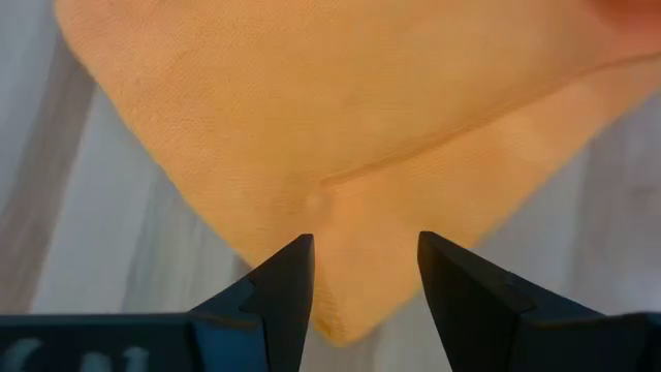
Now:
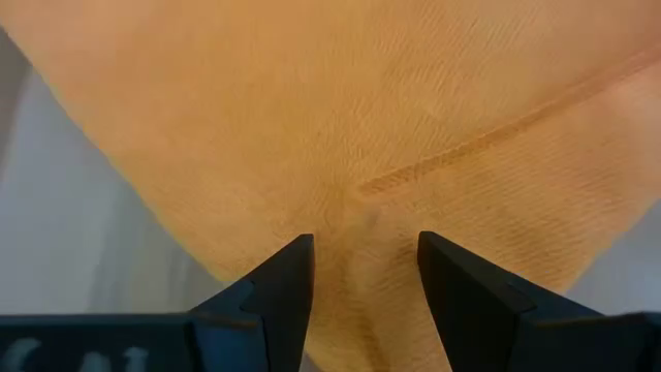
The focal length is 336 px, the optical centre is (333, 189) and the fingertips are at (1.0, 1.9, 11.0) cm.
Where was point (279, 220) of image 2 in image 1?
[263, 206]
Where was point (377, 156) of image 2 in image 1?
[334, 160]
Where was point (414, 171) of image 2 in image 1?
[358, 171]
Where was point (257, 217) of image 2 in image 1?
[249, 203]
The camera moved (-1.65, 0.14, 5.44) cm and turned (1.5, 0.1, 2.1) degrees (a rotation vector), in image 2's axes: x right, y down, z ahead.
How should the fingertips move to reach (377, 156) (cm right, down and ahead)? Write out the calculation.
Same point in image 1: (334, 160)
Lens distortion: small
Corrected for the turn = (334, 160) rotated by (-1.5, -0.1, -2.1) degrees = (333, 169)
Parallax in x = 333 - 377 = -44 px
Pixels from centre = 333 - 333 = 0 px
Depth = (focal length * move right - pixels from centre * move ahead) / parallax = (336 * (-1.65) - 0 * 5.44) / (-44) = (-554.4 - 0) / (-44) = -554.4 / (-44) = 12.6 cm
Right of the camera = (x - centre x) * depth / focal length = (377 - 333) * 12.6 / 336 = 1.6 cm
Down from the camera = (y - centre y) * depth / focal length = (156 - 189) * 12.6 / 336 = -1.2 cm
From the fingertips = (right, down, depth) - fingertips = (1.6, -1.2, 12.6) - (1.0, 1.9, 11.0) = (0.6, -3.1, 1.6) cm
Between the fingers? no
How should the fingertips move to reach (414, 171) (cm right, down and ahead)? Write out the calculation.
Same point in image 1: (358, 171)
Lens distortion: small
Corrected for the turn = (358, 171) rotated by (-1.5, -0.1, -2.1) degrees = (357, 179)
Parallax in x = 357 - 414 = -57 px
Pixels from centre = 357 - 333 = 24 px
Depth = (focal length * move right - pixels from centre * move ahead) / parallax = (336 * (-1.65) - 24 * 5.44) / (-57) = (-554.4 - 130.56) / (-57) = -684.96 / (-57) = 12.0 cm
Right of the camera = (x - centre x) * depth / focal length = (414 - 333) * 12.0 / 336 = 2.9 cm
Down from the camera = (y - centre y) * depth / focal length = (171 - 189) * 12.0 / 336 = -0.6 cm
From the fingertips = (right, down, depth) - fingertips = (2.9, -0.6, 12.0) - (1.0, 1.9, 11.0) = (1.9, -2.5, 1.0) cm
Between the fingers? no
